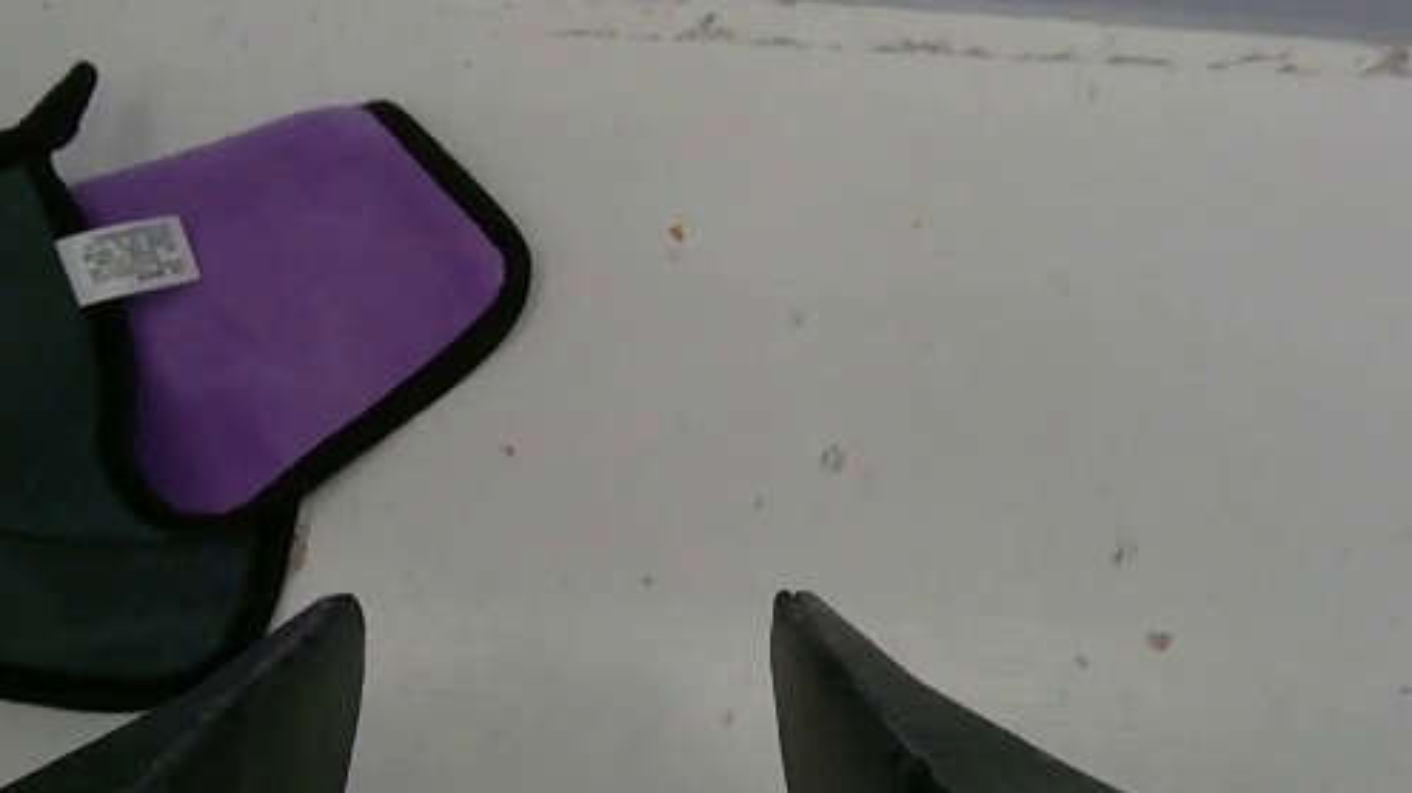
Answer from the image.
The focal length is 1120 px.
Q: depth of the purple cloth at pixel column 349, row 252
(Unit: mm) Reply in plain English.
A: The z-distance from the camera to the purple cloth at pixel column 349, row 252 is 344 millimetres.
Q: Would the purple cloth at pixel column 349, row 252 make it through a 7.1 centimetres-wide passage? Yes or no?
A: No
